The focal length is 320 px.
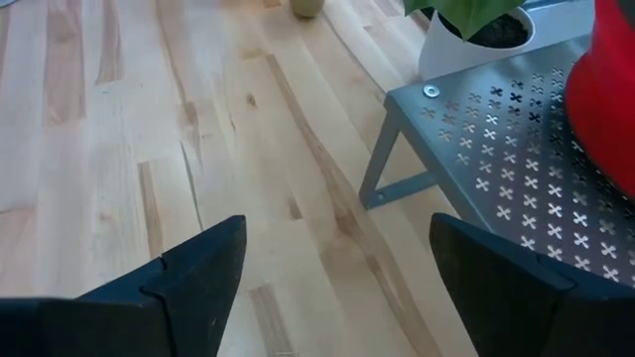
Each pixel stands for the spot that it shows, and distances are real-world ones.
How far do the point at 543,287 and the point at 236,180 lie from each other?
0.274 meters

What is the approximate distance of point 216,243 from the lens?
0.083 metres

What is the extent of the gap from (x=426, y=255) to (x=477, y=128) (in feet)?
0.455

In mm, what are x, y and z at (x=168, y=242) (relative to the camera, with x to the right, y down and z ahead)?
(-125, 56, 274)

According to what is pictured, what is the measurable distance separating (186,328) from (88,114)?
366mm

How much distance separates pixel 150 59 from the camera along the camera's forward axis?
39.3 centimetres

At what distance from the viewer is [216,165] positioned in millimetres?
316

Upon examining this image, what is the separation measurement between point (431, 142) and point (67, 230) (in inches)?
11.86

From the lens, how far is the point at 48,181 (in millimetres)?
300

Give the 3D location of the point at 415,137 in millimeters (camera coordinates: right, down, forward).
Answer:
(53, -21, 174)

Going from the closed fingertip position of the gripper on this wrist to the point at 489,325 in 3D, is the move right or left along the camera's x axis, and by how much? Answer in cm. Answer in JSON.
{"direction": "right", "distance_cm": 3.2}

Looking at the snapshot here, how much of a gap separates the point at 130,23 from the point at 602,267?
53.0 cm

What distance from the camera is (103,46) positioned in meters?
0.402

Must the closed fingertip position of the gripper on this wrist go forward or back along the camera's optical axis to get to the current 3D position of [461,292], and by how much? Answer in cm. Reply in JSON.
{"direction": "back", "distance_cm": 2.0}

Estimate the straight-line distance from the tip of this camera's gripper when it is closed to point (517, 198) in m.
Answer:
0.095

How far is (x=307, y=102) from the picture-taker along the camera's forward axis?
363 mm

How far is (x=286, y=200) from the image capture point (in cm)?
29.9

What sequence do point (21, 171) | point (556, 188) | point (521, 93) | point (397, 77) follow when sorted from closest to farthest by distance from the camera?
1. point (556, 188)
2. point (521, 93)
3. point (21, 171)
4. point (397, 77)

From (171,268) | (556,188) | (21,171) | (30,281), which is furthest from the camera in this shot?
(21,171)

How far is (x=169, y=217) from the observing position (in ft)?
0.938

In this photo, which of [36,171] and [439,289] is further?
[36,171]

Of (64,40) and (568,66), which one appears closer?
(568,66)

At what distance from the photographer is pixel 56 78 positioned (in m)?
0.371

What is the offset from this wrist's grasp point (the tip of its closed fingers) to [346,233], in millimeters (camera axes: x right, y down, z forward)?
(16, 31, 174)

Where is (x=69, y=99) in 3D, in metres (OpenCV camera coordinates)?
(-0.272, -0.085, 0.354)

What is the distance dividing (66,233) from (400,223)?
290 mm

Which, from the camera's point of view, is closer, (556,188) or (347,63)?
(556,188)
